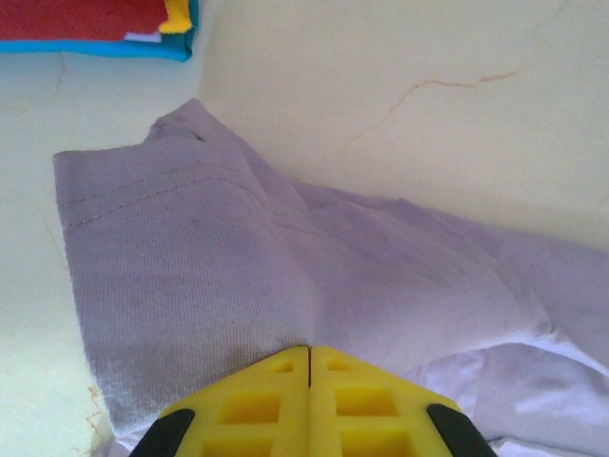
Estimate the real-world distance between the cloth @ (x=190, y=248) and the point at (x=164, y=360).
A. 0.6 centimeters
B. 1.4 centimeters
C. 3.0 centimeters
C. 3.0 centimeters
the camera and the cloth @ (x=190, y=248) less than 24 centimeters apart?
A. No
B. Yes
B. Yes
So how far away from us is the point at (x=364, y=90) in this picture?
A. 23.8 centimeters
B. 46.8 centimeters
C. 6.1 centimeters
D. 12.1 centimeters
A. 23.8 centimeters
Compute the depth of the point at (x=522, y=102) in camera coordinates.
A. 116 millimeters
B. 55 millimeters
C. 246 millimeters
C. 246 millimeters
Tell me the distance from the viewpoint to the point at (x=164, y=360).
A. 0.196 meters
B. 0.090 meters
B. 0.090 meters
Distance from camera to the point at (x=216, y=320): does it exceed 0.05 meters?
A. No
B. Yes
B. Yes
